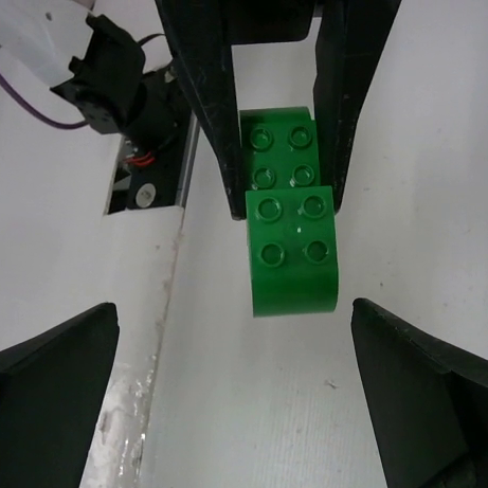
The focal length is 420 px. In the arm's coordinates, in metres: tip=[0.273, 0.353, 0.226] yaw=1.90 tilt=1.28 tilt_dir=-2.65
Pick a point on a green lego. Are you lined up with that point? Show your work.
Green lego: pixel (292, 242)
Where the gripper would land if lowered straight down: (250, 317)
Offset right in the picture ≈ 0.021 m
Offset up in the picture ≈ 0.025 m
Picture right, in the arm's axes = (cos(yaw), sin(yaw)) = (cos(1.90), sin(1.90)) = (-0.323, 0.946)
Picture up, in the arm's axes = (-sin(yaw), cos(yaw)) = (-0.946, -0.323)
Move = offset right × picture right + offset up × picture up = 0.021 × (-0.323, 0.946) + 0.025 × (-0.946, -0.323) = (-0.030, 0.012) m
Target = tip + move = (0.273, 0.353) + (-0.030, 0.012) = (0.243, 0.365) m
Length of the move = √((-0.030)² + 0.012²) = 0.032 m
Lined up (within 0.02 m)? 0.032 ≥ 0.02, so no
